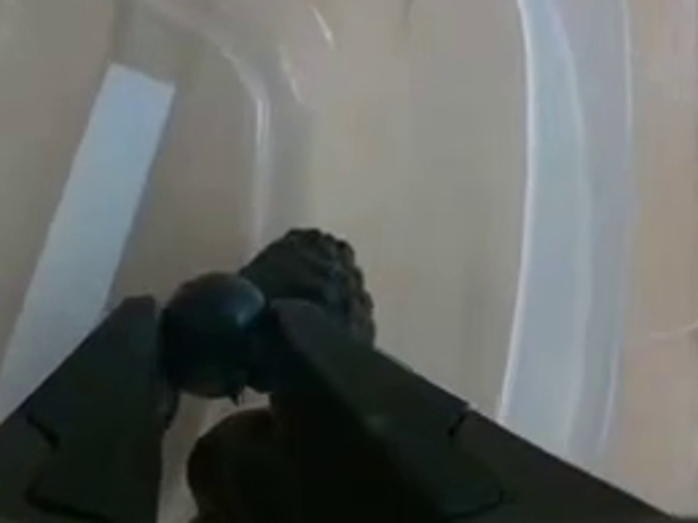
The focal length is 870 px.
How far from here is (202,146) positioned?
0.491 ft

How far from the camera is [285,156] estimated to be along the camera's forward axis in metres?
0.156

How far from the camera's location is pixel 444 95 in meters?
0.170

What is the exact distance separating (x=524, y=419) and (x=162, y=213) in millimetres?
75

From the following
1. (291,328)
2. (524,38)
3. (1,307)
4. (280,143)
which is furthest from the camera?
(524,38)

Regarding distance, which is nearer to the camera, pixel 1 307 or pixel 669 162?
pixel 1 307

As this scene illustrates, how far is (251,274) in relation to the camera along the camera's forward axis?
5.09 inches

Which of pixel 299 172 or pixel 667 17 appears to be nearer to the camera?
pixel 299 172

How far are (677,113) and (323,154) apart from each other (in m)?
0.077

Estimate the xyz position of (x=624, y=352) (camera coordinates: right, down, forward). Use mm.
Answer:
(49, 16, 179)

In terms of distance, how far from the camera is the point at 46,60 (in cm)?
14.0

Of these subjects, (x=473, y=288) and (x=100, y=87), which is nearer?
(x=100, y=87)

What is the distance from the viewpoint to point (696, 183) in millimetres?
191

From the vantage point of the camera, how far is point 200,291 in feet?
0.363

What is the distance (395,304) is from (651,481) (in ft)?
0.191

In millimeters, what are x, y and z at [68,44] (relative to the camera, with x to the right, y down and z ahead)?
(-48, -37, 142)

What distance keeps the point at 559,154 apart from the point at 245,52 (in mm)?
64

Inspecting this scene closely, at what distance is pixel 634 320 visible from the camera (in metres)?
0.181

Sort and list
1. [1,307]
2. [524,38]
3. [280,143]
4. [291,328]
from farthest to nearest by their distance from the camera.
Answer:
[524,38], [280,143], [1,307], [291,328]

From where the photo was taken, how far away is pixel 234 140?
15.2 cm

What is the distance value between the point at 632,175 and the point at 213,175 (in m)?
0.085

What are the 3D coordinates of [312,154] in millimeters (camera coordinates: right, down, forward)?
(-7, -19, 158)

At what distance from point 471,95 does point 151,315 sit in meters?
0.095
